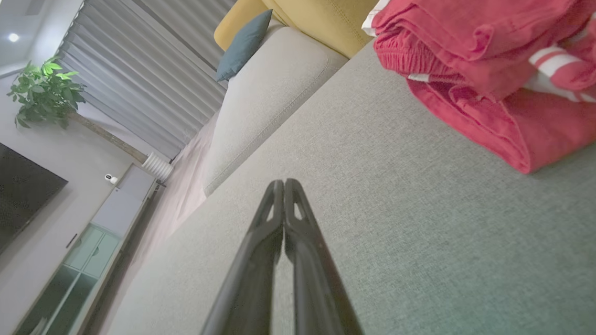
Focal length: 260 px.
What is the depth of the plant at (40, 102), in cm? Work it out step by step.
Real span ≈ 78.0 cm
Edges: (23, 127), (63, 71)
Span in the image = sqrt((63 - 23)^2 + (127 - 71)^2) = 69 px
Distance = focal length * real span / span in the image = 260 * 78.0 / 69 = 293.9 cm
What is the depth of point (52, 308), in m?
1.815
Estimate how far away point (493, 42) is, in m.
0.128
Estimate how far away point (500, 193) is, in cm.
14.9
